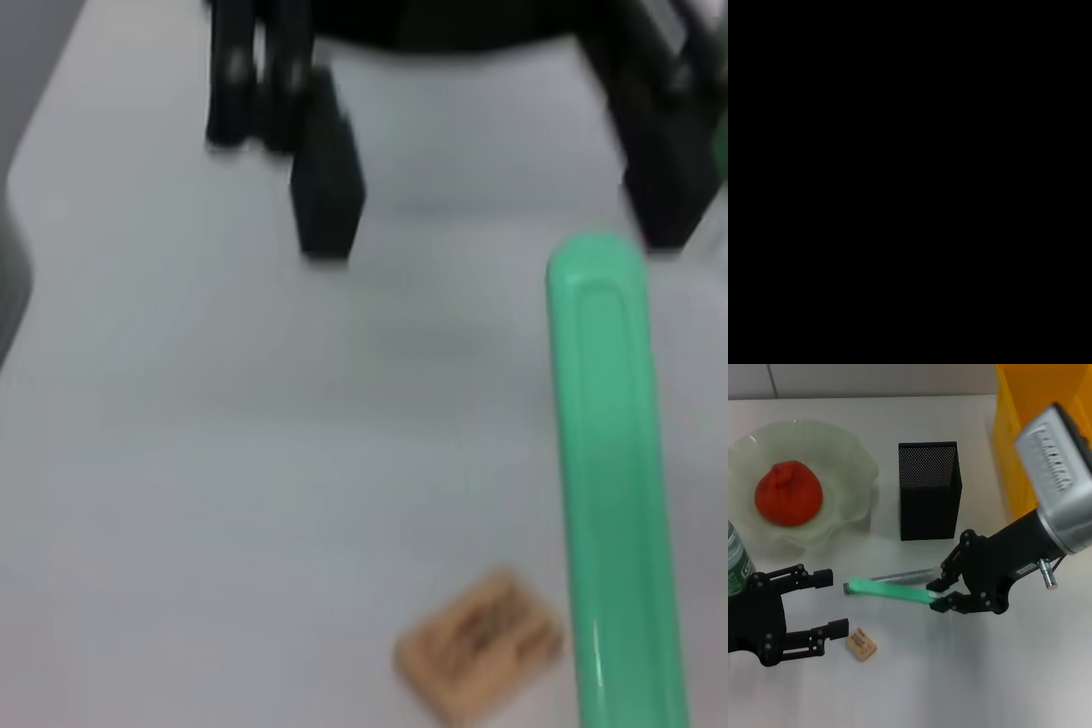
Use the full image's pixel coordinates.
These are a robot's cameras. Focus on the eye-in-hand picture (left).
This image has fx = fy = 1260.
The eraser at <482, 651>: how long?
35 millimetres.
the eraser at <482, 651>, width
23 millimetres.
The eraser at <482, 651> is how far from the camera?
274 millimetres.
